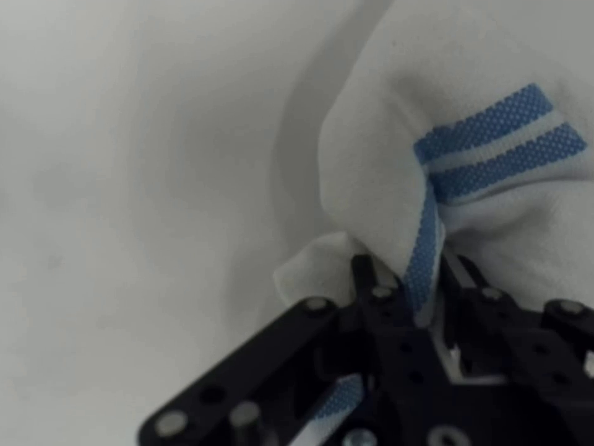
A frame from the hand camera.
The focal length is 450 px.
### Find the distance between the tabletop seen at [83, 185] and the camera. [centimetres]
18.8 cm.

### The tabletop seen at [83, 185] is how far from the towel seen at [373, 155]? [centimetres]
11.6 cm.

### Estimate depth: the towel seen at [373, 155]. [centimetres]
15.8 cm.

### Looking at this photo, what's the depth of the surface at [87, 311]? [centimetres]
20.7 cm.

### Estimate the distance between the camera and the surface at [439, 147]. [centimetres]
15.1 cm.

